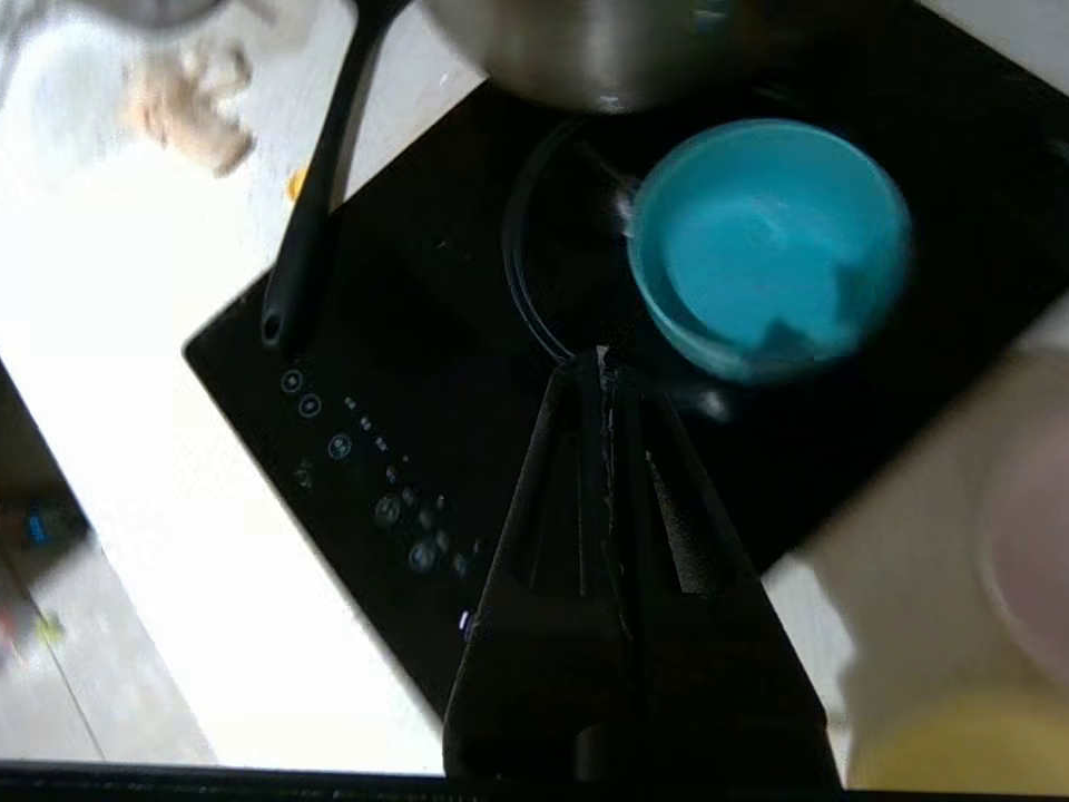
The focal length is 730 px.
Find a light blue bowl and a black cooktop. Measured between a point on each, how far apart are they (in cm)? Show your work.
Light blue bowl: pixel (768, 226), depth ≈ 36.0 cm
Black cooktop: pixel (481, 285), depth ≈ 39.6 cm
Gap across the image ≈ 14.7 cm
Depth gap = 39.6 − 36.0 = 3.6 cm
Distance = √(gap across the image² + depth gap²) = √(14.7² + 3.6²) = 15.1 cm
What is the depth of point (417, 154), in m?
0.428
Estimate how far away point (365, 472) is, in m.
0.382
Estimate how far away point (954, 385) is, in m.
0.331
